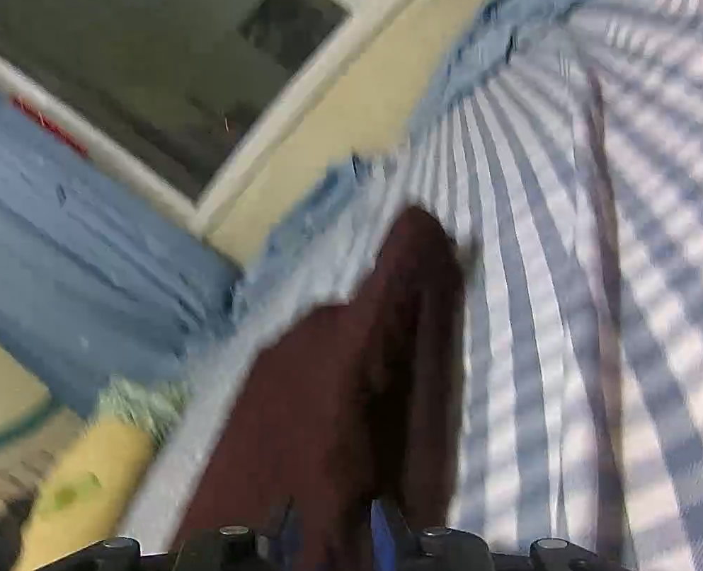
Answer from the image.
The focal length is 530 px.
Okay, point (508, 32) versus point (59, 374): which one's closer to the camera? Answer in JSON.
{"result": "point (508, 32)"}

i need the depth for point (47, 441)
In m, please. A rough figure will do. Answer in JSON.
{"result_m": 1.6}

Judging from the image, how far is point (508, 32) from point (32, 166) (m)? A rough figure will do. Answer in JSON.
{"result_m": 1.2}

